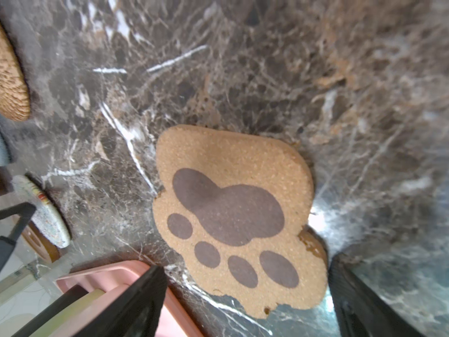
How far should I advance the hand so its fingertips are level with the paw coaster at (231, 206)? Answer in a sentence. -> The fingertips would come level with the paw coaster at (231, 206) after a forward move of 1.9 cm.
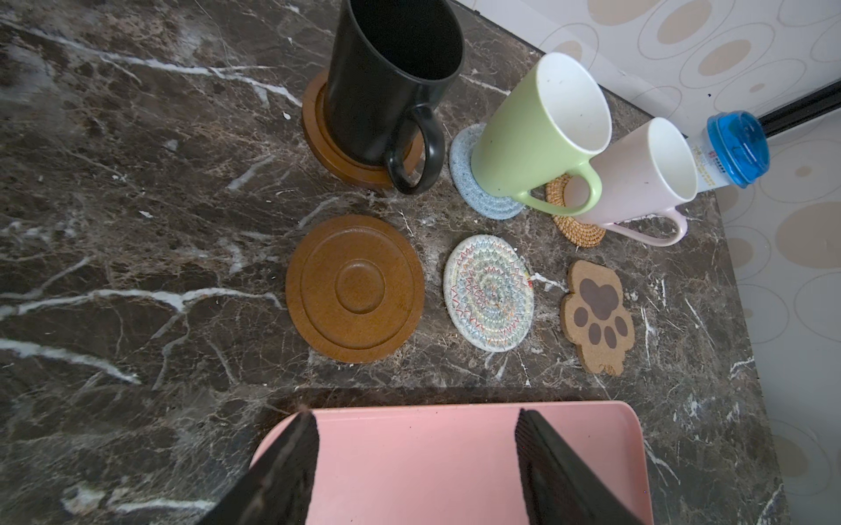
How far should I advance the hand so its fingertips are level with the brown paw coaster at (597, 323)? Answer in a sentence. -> The fingertips would come level with the brown paw coaster at (597, 323) after a forward move of 21.0 cm.
